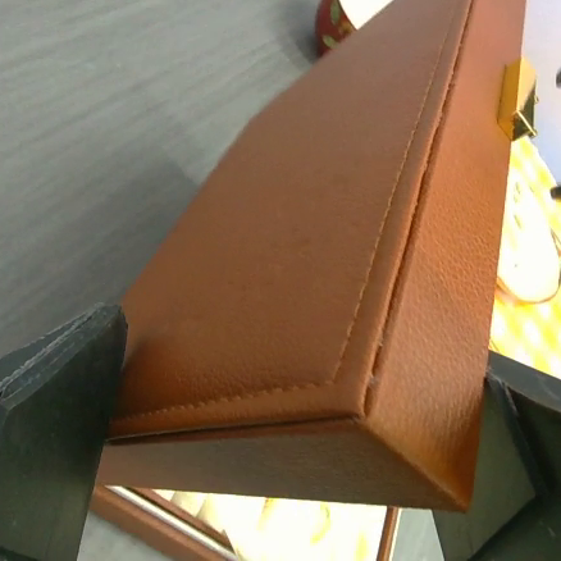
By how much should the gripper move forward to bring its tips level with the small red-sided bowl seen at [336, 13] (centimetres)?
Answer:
38.3 centimetres.
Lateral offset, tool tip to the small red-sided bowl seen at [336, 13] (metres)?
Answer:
Right 0.067 metres.
